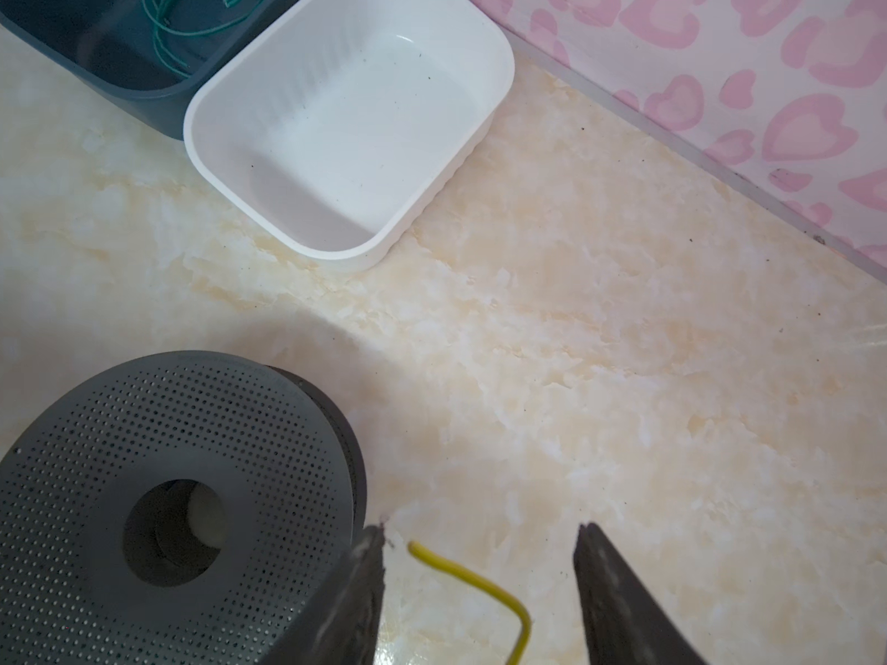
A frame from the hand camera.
Test item: indicate whether the grey perforated spool seen at (199, 417) is located left or right of the gripper.

left

In the approach direction, what's the distance between the fingertips and the grey perforated spool seen at (199, 417)?

about 12 cm

